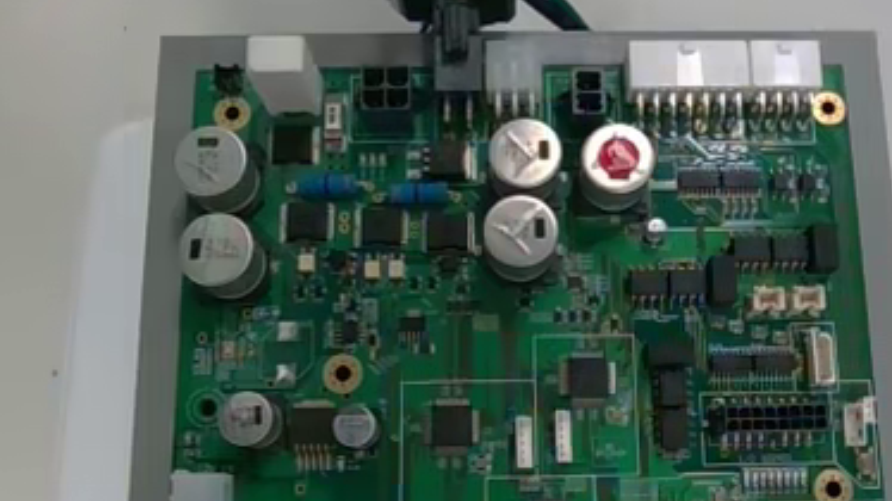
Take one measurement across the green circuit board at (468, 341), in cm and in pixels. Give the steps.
Real span: about 16.7 cm
Edge pixels: (180, 346), (867, 336)
Span in the image = sqrt((867 - 180)^2 + (346 - 336)^2) = 687 px
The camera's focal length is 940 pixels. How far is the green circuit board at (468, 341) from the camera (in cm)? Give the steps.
Distance from the camera = focal length * real span / span in the image = 940 * 16.7 / 687 = 22.9 cm
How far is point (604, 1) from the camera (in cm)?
41.7
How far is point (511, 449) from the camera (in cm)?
22.2
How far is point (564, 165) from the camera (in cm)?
23.8
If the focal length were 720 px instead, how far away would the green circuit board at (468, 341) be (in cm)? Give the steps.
Distance from the camera = focal length * real span / span in the image = 720 * 16.7 / 687 = 17.5 cm
